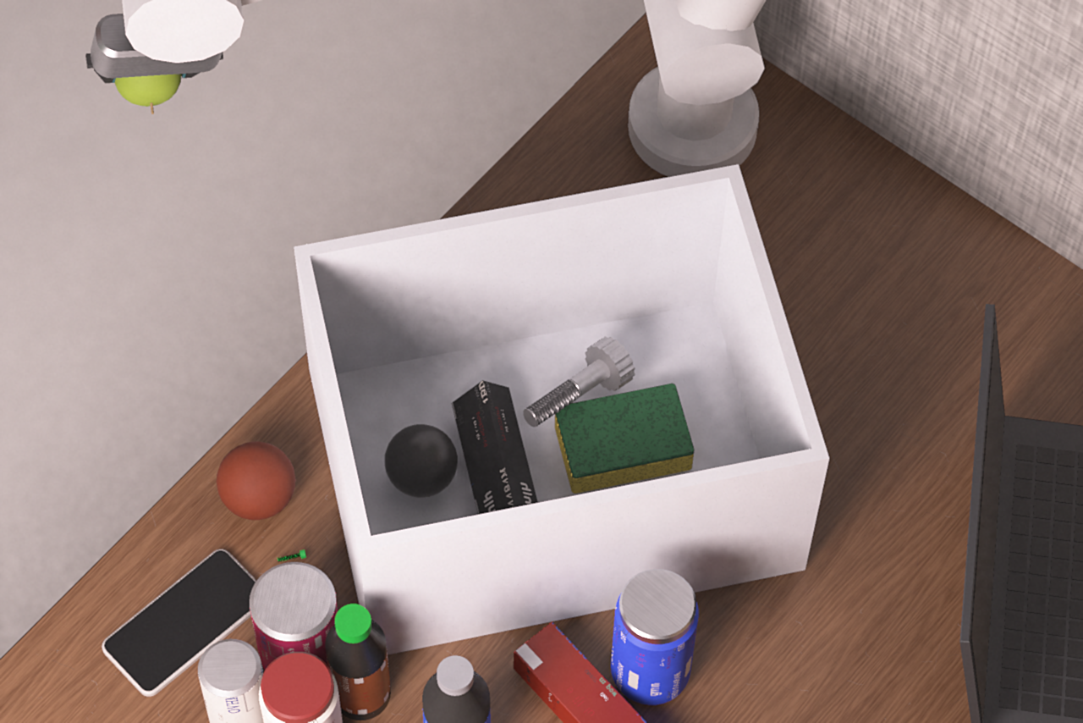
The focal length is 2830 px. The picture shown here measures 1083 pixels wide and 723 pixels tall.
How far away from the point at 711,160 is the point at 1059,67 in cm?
37.5

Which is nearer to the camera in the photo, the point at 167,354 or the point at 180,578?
the point at 180,578

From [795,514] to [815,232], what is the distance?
1.268 feet

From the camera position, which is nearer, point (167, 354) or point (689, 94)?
point (689, 94)

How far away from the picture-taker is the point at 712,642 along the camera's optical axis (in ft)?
8.277

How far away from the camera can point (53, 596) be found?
10.586ft

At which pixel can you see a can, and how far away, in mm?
[292,611], 2413 mm

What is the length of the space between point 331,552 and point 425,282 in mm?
260

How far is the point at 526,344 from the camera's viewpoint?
2.667 m

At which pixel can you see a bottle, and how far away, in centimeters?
(456, 694), 231.8 centimeters

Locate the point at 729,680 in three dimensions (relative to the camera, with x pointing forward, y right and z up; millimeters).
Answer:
(2505, 167, -282)

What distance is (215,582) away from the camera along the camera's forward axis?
2.537m

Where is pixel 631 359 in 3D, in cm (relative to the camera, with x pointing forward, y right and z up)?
(260.2, 8.3, 0.2)

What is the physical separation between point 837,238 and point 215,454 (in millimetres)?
633

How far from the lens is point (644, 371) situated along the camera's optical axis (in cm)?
265.4

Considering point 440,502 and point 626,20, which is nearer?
point 440,502

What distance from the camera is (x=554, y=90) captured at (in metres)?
3.575

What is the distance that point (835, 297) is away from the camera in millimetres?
2699

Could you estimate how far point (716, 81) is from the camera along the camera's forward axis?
2.631m
